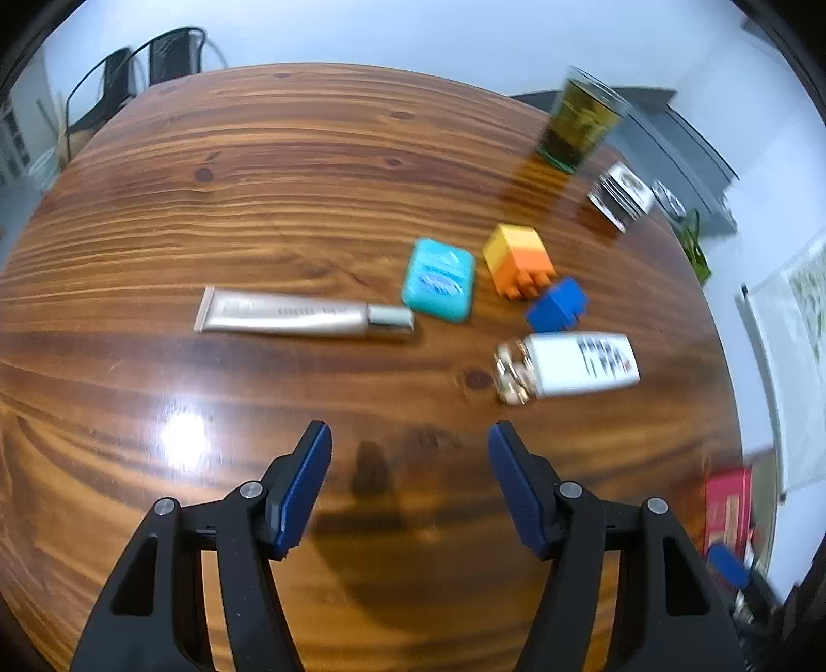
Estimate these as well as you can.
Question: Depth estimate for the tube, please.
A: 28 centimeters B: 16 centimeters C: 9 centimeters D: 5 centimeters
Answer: B: 16 centimeters

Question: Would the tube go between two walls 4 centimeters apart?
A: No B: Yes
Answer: B: Yes

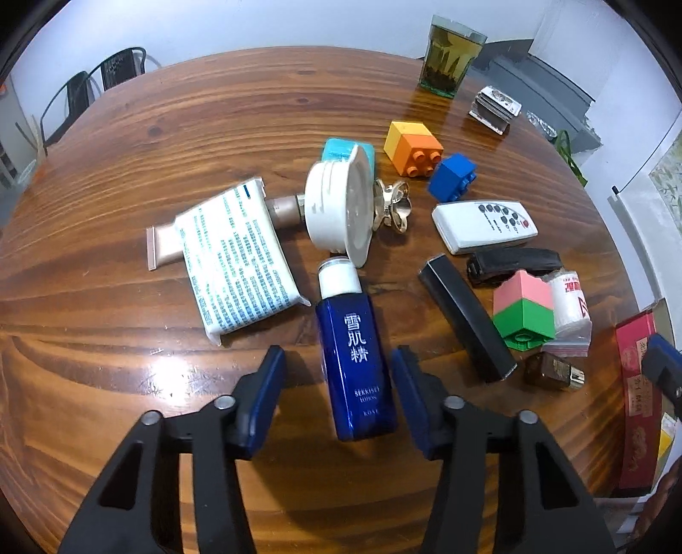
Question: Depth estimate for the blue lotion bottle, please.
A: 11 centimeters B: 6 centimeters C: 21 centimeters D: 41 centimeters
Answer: A: 11 centimeters

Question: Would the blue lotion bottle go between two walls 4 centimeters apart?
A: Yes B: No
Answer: A: Yes

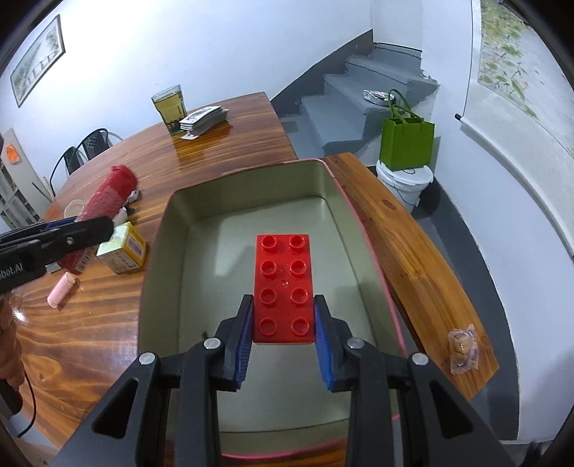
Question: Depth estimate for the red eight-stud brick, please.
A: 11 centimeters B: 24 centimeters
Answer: A: 11 centimeters

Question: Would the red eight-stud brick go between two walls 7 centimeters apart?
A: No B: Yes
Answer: B: Yes

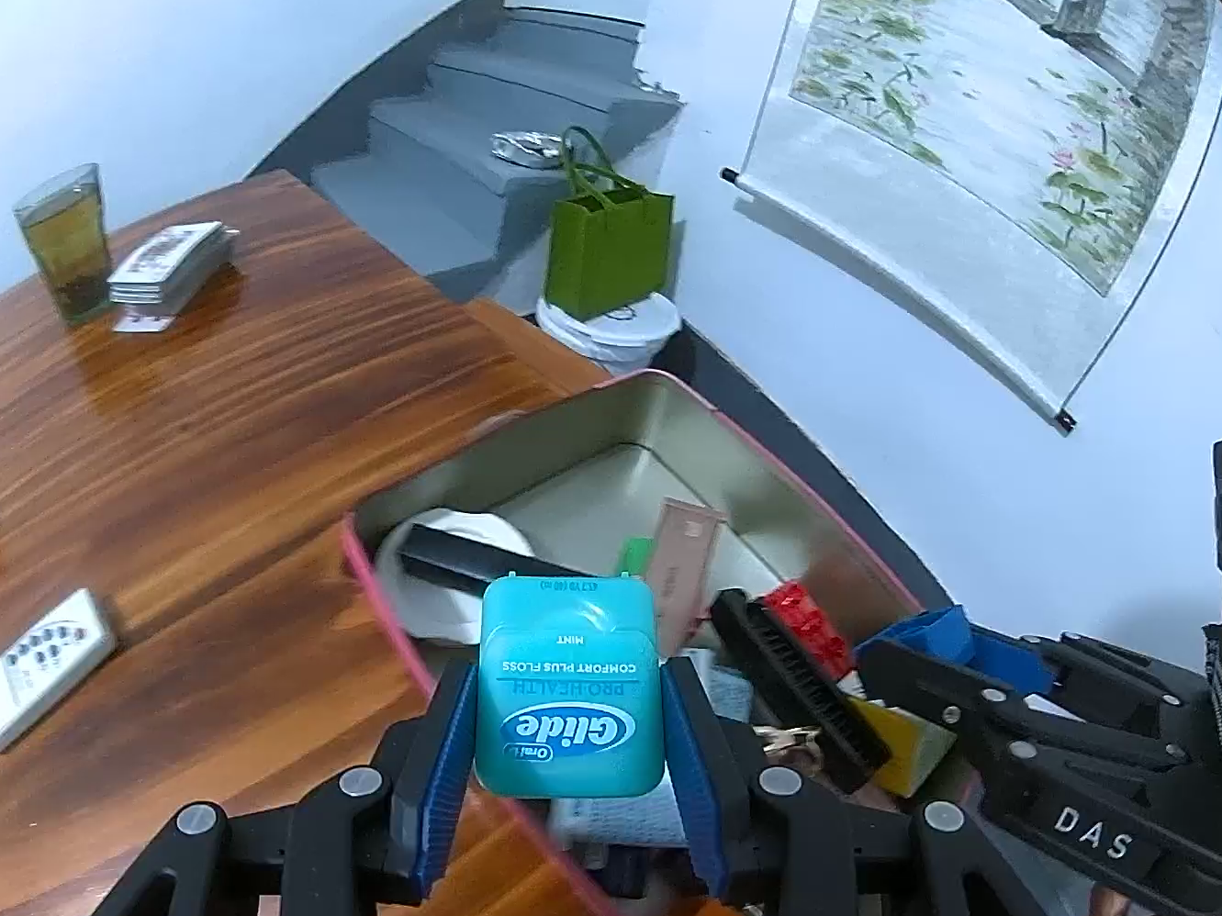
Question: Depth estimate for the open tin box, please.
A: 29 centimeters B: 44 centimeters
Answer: A: 29 centimeters

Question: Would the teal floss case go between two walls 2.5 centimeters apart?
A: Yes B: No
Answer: B: No

